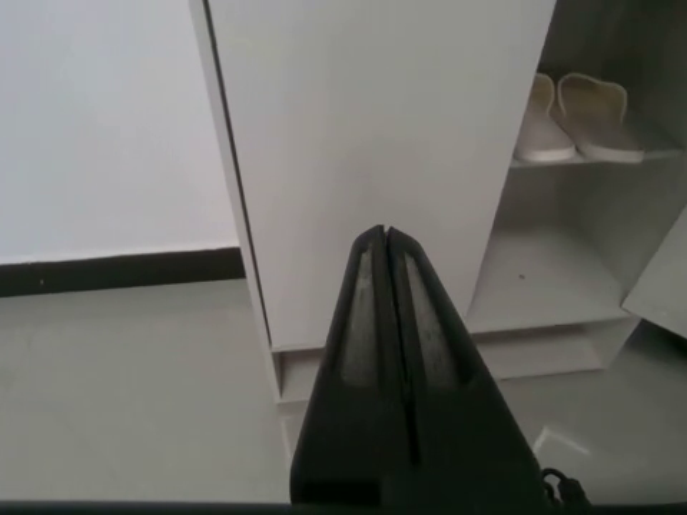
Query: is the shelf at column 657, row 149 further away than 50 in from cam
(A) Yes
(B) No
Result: (B)
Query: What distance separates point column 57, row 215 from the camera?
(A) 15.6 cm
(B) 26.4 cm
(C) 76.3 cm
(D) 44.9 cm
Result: (C)
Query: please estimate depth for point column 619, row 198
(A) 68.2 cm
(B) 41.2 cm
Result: (A)
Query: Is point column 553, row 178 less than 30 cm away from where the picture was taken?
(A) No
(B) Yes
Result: (A)
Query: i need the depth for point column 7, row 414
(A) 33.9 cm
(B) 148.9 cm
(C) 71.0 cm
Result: (C)
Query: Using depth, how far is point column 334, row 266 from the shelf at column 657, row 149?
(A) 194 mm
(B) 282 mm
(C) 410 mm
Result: (C)
